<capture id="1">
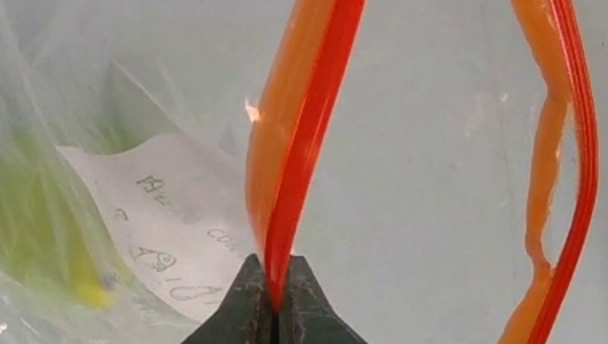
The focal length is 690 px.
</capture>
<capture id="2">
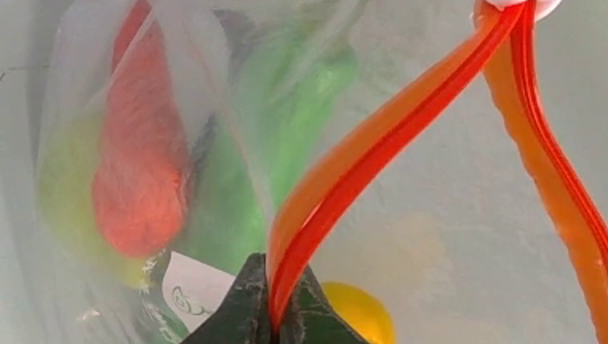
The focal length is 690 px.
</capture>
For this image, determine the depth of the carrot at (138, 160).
0.341 metres
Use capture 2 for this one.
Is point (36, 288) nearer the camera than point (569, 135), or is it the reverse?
Point (36, 288)
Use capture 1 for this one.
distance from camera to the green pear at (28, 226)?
0.296 metres
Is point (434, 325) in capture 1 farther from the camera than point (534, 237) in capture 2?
No
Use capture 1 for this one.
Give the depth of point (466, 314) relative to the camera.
0.371 metres
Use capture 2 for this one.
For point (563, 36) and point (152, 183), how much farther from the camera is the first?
0.091 metres
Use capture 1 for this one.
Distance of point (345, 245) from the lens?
0.343 metres
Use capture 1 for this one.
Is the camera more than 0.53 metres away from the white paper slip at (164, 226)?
No
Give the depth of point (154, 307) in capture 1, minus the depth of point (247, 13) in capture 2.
-0.054 metres
